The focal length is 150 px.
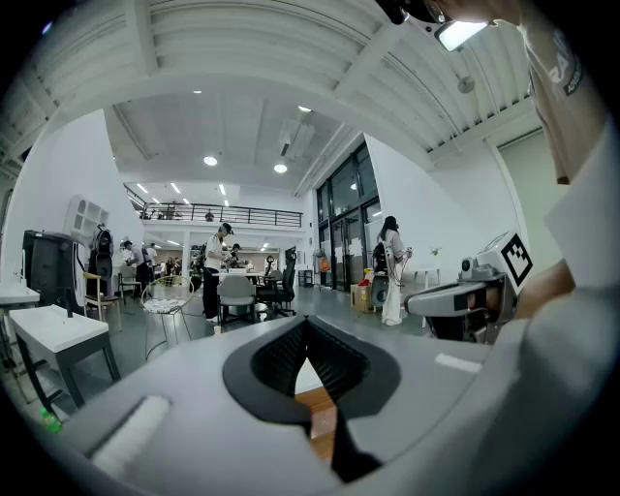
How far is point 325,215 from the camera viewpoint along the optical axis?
5998 mm

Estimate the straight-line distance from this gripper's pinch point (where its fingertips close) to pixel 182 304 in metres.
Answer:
1.515

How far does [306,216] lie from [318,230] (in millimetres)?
893

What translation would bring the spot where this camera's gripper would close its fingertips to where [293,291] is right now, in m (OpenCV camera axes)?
(-0.237, 0.685, 2.201)

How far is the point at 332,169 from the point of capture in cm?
509.2

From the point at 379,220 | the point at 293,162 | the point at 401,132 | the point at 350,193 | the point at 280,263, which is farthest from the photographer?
the point at 280,263

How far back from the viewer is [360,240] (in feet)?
13.181

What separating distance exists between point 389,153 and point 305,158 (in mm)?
3864

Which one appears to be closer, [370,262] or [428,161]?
[428,161]

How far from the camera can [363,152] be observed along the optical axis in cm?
395.7

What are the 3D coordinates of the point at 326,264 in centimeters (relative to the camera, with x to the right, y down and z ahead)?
(71.8, 69.8, 524.7)

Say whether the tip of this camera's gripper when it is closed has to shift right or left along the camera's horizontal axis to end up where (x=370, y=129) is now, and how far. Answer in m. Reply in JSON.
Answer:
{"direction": "right", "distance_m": 0.739}

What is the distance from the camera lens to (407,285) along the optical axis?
80.38 inches

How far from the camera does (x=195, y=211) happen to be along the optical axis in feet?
17.018

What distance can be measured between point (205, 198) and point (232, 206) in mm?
2667

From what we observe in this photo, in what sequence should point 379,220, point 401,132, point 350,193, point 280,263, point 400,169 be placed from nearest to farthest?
1. point 401,132
2. point 400,169
3. point 379,220
4. point 350,193
5. point 280,263

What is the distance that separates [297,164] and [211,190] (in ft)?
15.031

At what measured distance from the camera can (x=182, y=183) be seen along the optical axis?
214.50 inches

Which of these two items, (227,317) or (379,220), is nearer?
(227,317)

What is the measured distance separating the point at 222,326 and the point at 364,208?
4266 millimetres

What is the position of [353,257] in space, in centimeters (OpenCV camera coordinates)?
(141.8, 35.4, 439.0)

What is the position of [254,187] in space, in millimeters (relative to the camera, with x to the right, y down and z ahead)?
(-2539, -2812, 6549)

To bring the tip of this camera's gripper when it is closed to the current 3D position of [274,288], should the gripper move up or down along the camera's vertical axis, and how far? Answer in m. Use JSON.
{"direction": "down", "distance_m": 0.571}

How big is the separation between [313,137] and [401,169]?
3530 mm

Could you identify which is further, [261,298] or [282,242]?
[282,242]

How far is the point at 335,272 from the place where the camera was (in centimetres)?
520.6

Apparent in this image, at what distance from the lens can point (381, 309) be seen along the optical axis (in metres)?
2.465
